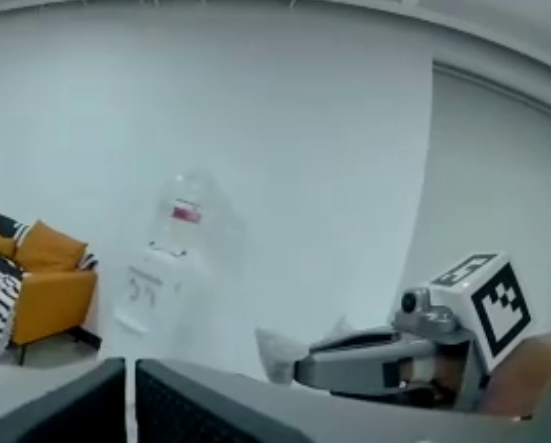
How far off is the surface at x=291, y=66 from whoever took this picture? About 202.2 centimeters.
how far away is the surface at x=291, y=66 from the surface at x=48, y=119 About 192.3 centimeters.
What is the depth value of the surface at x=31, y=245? About 168.9 centimeters.
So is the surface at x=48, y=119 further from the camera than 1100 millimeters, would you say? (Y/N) Y.
